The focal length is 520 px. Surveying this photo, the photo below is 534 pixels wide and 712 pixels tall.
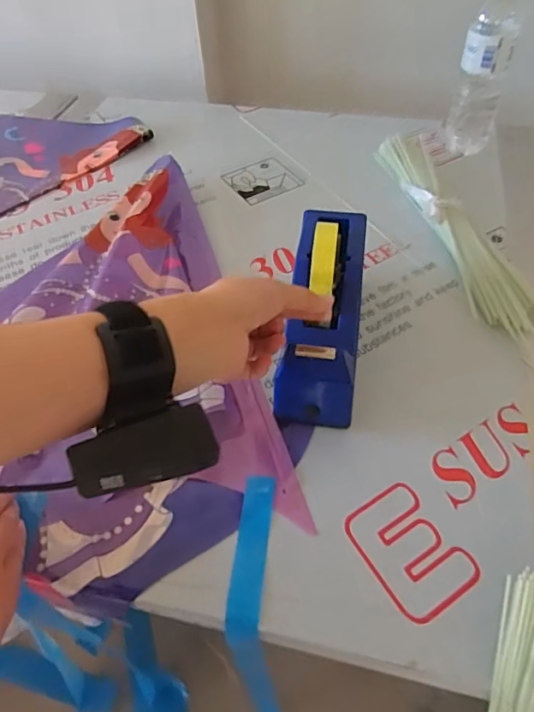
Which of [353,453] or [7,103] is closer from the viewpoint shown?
[353,453]

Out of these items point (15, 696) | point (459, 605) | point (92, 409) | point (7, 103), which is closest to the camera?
point (92, 409)

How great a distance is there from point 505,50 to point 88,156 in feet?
1.99

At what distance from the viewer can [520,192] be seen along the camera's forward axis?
1.22m

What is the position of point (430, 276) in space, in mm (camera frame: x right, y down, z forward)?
(190, -92, 595)

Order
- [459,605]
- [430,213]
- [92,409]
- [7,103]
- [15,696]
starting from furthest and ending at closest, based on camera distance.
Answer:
[7,103], [15,696], [430,213], [459,605], [92,409]

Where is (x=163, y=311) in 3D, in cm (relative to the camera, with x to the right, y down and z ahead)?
(-5.7, -2.5, 28.7)

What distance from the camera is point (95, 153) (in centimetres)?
79.3

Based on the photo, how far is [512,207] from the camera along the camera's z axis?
4.108 ft

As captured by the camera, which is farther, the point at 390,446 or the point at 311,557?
the point at 390,446

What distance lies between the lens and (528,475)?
440mm

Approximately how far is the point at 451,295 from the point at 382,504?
265 mm

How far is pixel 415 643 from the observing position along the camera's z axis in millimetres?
365

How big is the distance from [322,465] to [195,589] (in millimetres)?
141

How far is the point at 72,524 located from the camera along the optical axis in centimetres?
42.9

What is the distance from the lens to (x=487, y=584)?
387mm

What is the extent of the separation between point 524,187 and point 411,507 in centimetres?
107.0

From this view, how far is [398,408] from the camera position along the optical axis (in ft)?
1.59

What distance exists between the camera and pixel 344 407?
0.45 metres

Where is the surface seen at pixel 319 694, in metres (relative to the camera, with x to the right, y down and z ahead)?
(0.074, 0.477, 0.750)

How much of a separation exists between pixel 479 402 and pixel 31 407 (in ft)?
1.29

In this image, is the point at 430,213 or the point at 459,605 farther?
the point at 430,213

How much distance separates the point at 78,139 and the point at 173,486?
63.6 cm
